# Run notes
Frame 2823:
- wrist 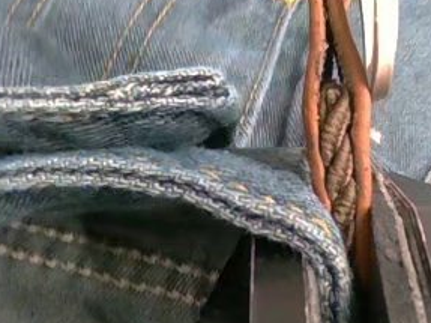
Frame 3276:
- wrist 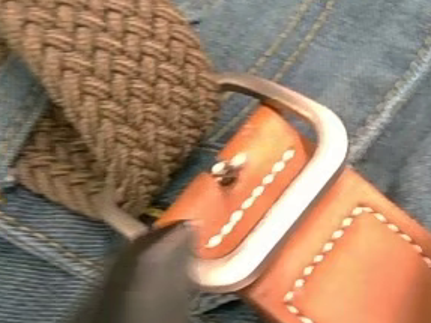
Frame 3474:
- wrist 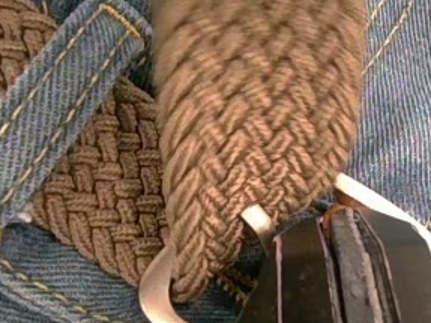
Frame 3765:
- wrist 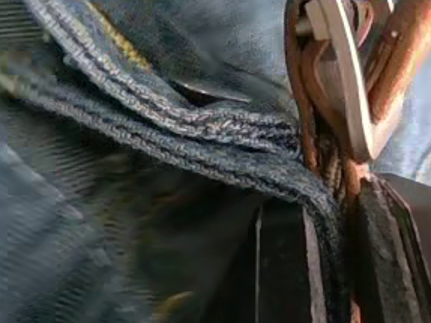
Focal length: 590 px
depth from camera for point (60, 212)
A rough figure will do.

Around 9 cm.

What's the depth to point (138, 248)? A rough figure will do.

Around 9 cm.

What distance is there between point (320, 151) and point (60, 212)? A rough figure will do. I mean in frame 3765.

Around 4 cm.

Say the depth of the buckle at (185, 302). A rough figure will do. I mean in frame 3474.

Around 10 cm.

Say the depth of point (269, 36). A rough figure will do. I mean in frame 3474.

Around 8 cm.

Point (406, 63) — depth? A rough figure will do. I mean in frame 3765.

Around 8 cm.

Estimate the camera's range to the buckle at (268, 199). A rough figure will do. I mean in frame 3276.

Around 11 cm.

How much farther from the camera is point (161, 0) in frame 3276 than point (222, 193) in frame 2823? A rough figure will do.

6 cm.

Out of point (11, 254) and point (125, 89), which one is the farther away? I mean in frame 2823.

Point (11, 254).

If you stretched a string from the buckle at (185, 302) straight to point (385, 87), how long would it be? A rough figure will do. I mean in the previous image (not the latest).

Around 6 cm.

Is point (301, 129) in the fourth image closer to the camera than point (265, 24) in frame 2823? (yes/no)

Yes.

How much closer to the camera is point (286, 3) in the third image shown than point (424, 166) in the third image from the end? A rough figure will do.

5 cm.

